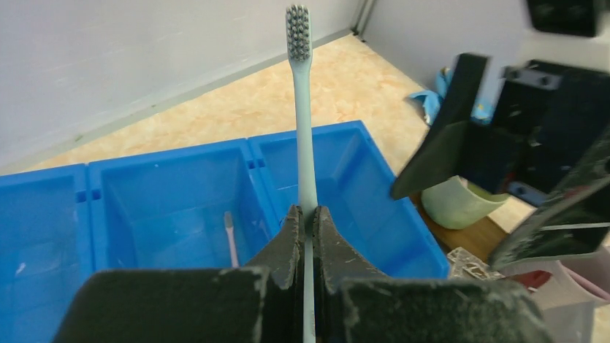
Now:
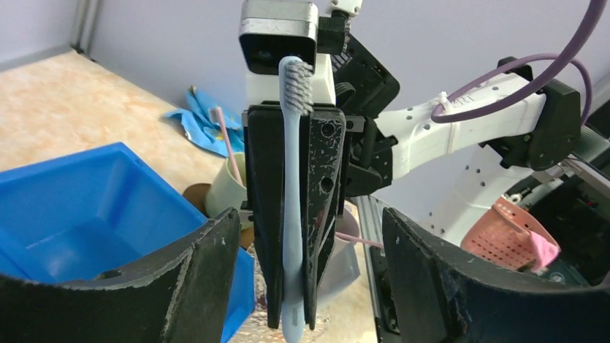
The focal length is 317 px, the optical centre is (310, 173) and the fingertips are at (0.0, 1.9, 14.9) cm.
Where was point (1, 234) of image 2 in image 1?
[267, 177]
